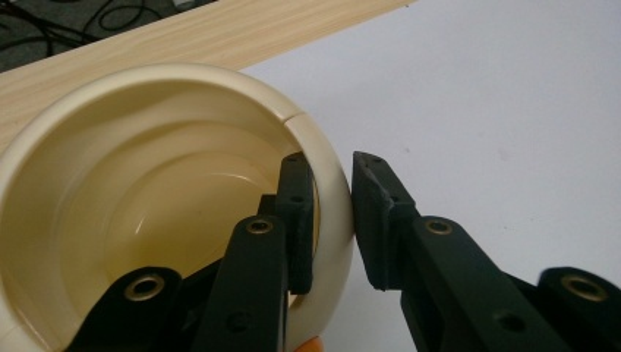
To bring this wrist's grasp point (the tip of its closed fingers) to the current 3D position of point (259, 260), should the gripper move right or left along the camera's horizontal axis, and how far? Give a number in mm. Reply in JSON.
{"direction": "left", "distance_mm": 20}

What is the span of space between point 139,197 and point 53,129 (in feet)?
0.182

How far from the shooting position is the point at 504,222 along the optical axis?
18.8cm

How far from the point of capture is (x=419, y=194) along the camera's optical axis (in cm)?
19.3

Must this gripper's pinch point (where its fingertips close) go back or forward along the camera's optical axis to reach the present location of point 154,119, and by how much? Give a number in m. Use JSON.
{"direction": "forward", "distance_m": 0.018}

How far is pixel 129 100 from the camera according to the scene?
0.116 meters

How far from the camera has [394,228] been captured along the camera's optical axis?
7.9cm

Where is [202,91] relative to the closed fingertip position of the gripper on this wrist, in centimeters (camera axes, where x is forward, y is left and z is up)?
(0.7, 5.1, 3.8)

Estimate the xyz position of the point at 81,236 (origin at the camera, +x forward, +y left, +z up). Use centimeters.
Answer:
(13.0, 9.4, -2.5)

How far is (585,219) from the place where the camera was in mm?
191

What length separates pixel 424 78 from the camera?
8.98 inches

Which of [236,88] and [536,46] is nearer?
[236,88]

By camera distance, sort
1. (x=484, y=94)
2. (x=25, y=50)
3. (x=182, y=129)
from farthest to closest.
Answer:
(x=25, y=50)
(x=484, y=94)
(x=182, y=129)

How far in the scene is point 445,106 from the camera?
0.219 m

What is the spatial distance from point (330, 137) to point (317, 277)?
12.6cm

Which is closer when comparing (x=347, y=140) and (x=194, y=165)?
(x=194, y=165)

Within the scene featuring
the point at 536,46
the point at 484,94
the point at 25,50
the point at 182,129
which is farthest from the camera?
the point at 25,50

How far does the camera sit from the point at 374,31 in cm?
24.4

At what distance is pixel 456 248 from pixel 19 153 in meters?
0.131

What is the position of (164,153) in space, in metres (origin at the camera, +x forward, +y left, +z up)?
(0.149, 0.068, 0.010)

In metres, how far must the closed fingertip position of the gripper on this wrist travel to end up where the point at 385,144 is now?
0.105

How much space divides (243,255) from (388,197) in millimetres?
39

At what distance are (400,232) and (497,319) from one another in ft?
0.105

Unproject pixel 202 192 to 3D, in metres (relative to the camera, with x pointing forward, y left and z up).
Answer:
(0.163, 0.055, -0.009)

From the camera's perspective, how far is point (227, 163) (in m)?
0.160

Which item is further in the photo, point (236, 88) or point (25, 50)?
point (25, 50)
